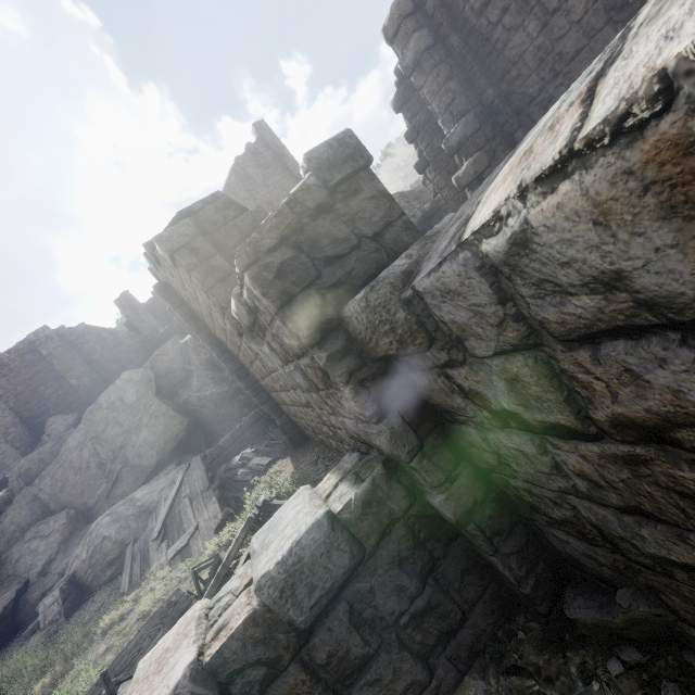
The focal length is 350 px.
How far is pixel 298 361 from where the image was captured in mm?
2850

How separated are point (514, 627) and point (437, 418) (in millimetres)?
1860

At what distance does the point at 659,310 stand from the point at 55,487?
25.6 meters

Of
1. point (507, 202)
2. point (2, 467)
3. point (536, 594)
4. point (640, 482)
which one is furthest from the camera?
point (2, 467)

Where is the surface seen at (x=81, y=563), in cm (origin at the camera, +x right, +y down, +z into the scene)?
(-979, 795, 1281)

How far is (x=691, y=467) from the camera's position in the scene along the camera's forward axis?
114 centimetres

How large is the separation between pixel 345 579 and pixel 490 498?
119 centimetres

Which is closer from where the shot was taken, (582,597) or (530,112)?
(582,597)

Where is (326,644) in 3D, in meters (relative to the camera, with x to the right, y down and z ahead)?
(-0.15, 2.04, 2.38)

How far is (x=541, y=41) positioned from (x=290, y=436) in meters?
12.4

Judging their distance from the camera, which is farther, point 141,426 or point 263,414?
point 141,426

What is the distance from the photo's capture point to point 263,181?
32094 mm

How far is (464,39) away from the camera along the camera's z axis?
29.9ft

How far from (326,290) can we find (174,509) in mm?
11629

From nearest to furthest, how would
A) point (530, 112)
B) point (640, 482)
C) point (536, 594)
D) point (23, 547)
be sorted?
1. point (640, 482)
2. point (536, 594)
3. point (530, 112)
4. point (23, 547)

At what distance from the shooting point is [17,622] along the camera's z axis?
14820 millimetres

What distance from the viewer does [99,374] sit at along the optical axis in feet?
79.7

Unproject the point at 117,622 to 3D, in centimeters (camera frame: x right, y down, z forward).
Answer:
(-532, 637, 805)

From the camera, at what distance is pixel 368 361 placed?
7.87 feet

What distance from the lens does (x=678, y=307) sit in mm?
844

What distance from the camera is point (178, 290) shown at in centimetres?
977

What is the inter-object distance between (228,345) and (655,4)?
10.2 metres

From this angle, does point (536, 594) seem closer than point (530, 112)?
Yes
